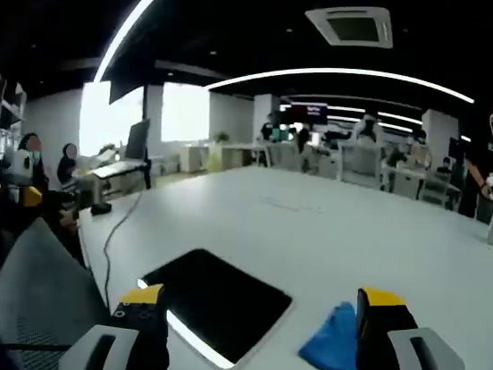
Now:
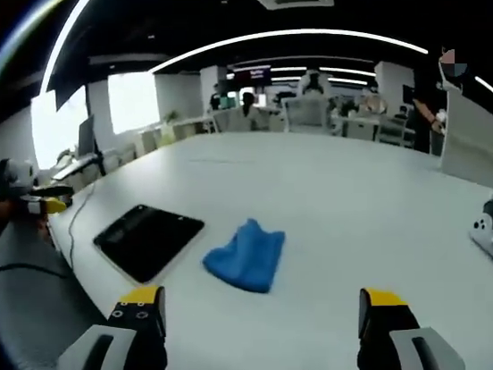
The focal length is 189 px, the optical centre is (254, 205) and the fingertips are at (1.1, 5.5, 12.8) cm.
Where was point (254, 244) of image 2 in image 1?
[354, 332]
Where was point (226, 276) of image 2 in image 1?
[326, 366]
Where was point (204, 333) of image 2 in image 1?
out of view
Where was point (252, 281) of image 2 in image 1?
out of view
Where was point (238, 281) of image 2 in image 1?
out of view
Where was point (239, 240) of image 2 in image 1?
[339, 327]
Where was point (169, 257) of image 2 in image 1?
[256, 339]
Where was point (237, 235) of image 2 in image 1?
[334, 318]
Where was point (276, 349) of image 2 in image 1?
out of view
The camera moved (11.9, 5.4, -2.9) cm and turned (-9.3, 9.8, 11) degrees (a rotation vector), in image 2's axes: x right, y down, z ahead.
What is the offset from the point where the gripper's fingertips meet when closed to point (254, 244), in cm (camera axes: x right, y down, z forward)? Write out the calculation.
Match in image 1: (354, 332)
Lens distortion: too large to triangulate
Depth ~ 25.2 cm
Right of the camera = (x - centre x) * depth / focal length = (254 - 254) * 25.2 / 189 = 0.0 cm
Down from the camera = (y - centre y) * depth / focal length = (244 - 205) * 25.2 / 189 = 5.2 cm
Offset = (right, down, depth) - fingertips = (0.0, 5.2, 25.2) - (1.1, 5.5, 12.8) = (-1.1, -0.3, 12.4) cm
If I closed now, would that point be between the fingertips? no
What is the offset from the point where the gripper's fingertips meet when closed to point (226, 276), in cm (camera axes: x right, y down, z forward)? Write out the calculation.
Match in image 1: (326, 366)
Lens distortion: too large to triangulate
Depth ~ 21.5 cm
Right of the camera ~ -3.4 cm
Down from the camera ~ 8.6 cm
Offset = (right, down, depth) - fingertips = (-3.4, 8.6, 21.5) - (1.1, 5.5, 12.8) = (-4.5, 3.1, 8.7) cm
If I closed now, would that point be between the fingertips? no
